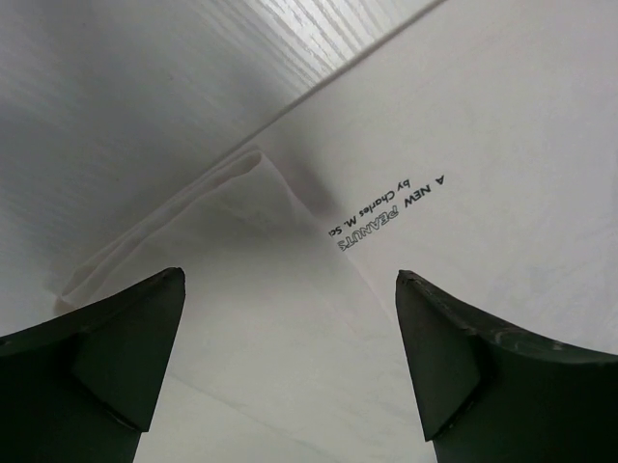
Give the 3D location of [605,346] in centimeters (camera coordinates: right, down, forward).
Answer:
(30.1, 11.0, 37.0)

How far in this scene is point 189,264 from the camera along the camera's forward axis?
0.606 feet

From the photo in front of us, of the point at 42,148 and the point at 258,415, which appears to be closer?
the point at 42,148

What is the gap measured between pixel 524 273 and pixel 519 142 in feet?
0.36

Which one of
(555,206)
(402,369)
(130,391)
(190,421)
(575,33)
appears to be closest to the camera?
(130,391)

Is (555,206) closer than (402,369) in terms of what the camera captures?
Yes

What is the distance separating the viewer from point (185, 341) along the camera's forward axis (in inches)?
8.47

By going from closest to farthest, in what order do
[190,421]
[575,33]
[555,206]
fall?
[575,33] < [555,206] < [190,421]

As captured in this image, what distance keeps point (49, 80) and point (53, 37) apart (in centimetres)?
1.4

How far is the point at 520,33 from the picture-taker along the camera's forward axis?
0.16 meters

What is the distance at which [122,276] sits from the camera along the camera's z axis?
0.586 ft

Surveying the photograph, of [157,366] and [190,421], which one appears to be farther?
[190,421]

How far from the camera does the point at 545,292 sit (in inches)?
11.22

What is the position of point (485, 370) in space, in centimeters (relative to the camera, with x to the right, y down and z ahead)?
(3.7, 2.7, 7.5)

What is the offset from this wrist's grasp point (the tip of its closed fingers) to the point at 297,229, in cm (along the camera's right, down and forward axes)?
(0.3, -2.0, 4.0)

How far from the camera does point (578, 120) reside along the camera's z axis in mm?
196

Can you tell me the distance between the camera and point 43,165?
14.2cm

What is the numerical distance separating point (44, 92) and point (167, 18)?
0.161 feet

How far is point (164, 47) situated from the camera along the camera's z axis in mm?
130

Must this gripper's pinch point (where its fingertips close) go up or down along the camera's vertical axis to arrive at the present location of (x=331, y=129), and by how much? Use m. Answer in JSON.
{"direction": "up", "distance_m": 0.062}

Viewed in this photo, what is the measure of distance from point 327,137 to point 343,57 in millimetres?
33

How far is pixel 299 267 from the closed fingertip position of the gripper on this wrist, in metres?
0.06

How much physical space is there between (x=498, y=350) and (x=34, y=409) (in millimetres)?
87

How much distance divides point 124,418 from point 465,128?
181 mm

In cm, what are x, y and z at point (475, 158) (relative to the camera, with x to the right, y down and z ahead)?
(8.9, -3.9, 19.3)

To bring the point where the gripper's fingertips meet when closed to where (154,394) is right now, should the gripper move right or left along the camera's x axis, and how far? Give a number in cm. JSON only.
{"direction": "left", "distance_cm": 4.3}

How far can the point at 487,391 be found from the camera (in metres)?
0.07
